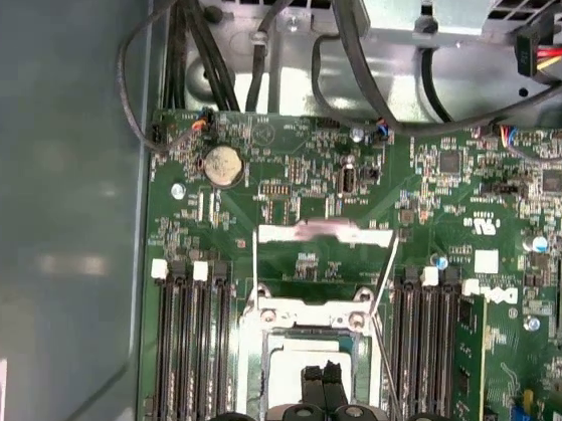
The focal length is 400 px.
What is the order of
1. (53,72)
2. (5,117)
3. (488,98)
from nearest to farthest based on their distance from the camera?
(5,117) → (53,72) → (488,98)

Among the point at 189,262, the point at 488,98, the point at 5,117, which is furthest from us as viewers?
the point at 488,98

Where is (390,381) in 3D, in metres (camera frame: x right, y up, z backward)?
(0.058, -0.091, -0.209)

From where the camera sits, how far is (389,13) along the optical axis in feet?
0.443

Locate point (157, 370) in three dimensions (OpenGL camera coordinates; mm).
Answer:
(-65, -84, -208)

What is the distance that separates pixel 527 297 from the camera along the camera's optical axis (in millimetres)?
213

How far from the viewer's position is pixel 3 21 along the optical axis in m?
0.107

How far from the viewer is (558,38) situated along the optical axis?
0.232 metres

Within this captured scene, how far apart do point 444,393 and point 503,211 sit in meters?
0.103

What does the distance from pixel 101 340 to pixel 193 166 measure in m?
0.096

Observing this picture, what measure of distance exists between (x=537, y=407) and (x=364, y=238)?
0.121 meters

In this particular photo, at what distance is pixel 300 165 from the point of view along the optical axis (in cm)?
21.5

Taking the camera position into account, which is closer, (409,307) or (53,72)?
(53,72)

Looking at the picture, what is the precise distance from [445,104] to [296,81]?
89 millimetres

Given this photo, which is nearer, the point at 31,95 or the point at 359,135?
the point at 31,95

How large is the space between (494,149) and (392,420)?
6.18 inches

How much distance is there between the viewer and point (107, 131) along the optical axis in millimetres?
171

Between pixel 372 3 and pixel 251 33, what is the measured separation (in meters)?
0.110

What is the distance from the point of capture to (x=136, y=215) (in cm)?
20.7

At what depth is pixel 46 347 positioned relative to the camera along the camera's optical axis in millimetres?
131

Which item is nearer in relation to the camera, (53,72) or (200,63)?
(53,72)

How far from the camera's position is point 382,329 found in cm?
21.1

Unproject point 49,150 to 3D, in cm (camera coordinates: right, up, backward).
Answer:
(-7.5, 2.0, -13.0)
